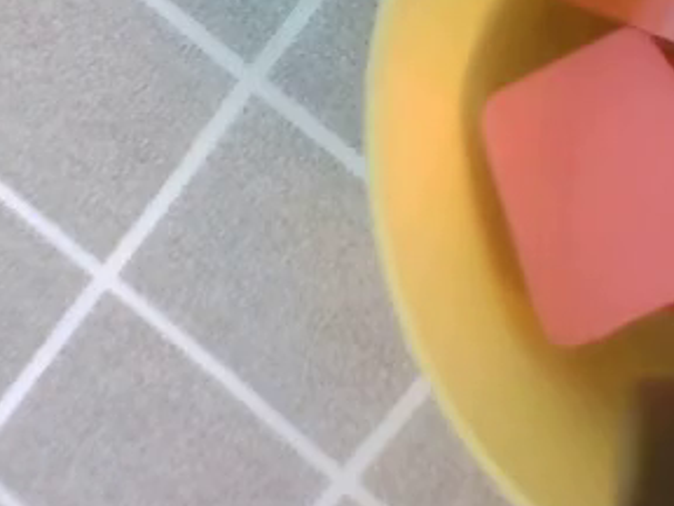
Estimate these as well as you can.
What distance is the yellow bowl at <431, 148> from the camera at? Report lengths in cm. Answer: Somewhere near 17.4 centimeters.
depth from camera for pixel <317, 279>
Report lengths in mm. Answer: Maybe 210 millimeters.
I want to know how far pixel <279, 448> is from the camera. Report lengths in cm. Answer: 21.4 centimeters from the camera.
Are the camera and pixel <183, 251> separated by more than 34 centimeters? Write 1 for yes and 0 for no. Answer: 0
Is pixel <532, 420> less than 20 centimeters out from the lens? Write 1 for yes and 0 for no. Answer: 1
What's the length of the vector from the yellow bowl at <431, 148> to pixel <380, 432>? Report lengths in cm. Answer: About 5.3 centimeters, straight-line.
